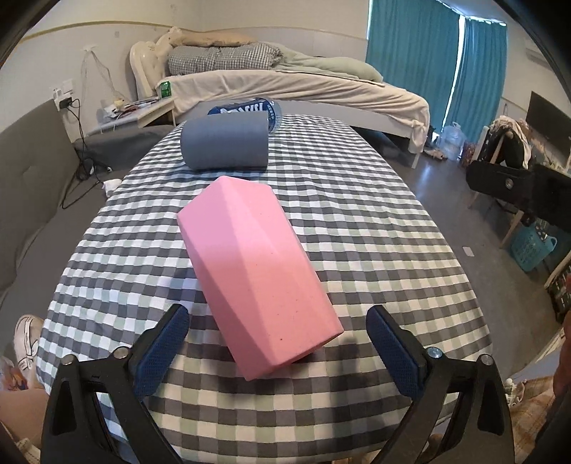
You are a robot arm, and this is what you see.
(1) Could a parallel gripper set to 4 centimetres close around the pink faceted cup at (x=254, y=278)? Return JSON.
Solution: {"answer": false}
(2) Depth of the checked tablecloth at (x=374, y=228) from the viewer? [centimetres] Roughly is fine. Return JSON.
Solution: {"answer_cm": 19}
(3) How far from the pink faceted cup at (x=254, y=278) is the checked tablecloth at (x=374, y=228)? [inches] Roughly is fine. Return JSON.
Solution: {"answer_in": 6}
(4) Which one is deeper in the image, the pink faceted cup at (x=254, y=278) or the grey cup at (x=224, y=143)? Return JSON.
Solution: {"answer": "grey cup"}
